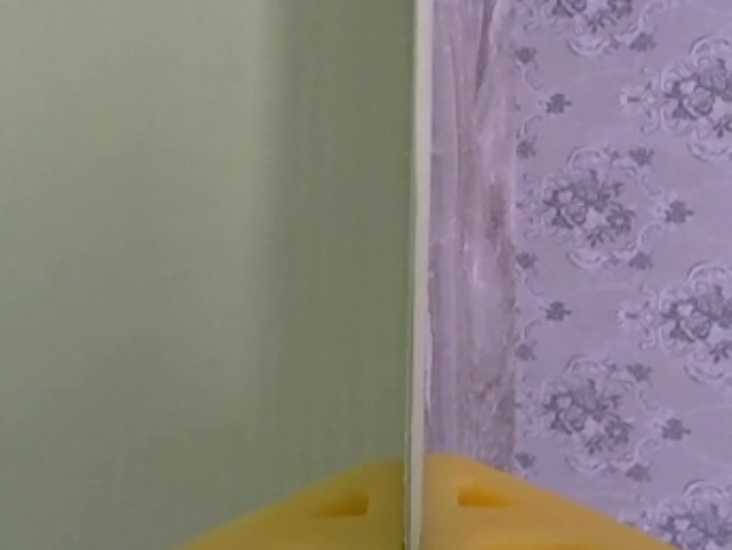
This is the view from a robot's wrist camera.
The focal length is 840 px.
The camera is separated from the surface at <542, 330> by 0.476m.
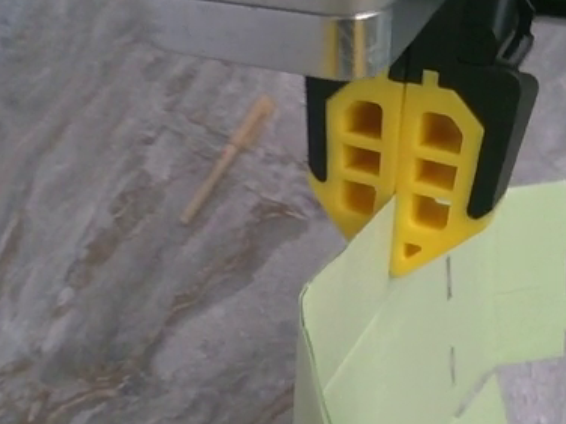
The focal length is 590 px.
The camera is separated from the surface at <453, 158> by 0.143m.
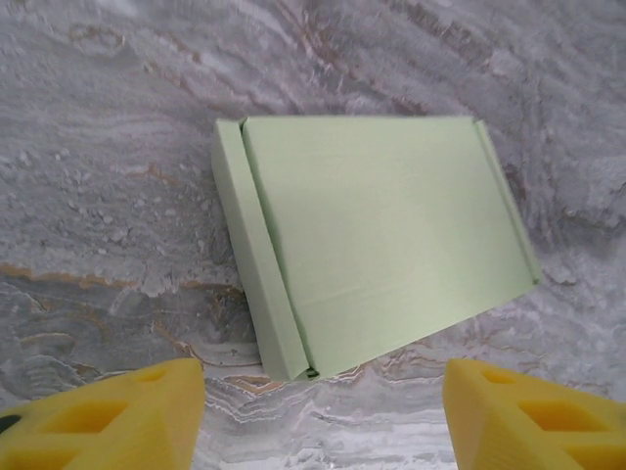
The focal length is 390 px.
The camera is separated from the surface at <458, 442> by 0.085m.
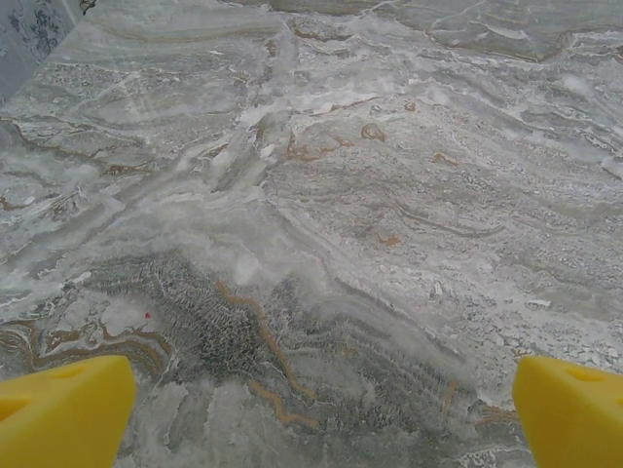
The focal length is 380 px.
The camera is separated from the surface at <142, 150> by 0.217m.
